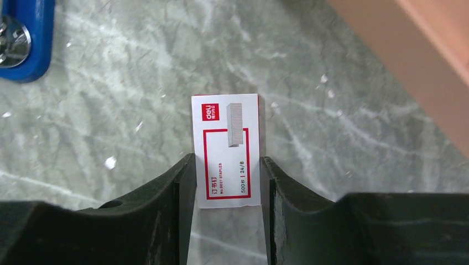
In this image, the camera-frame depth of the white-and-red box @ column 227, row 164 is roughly 6 inches.
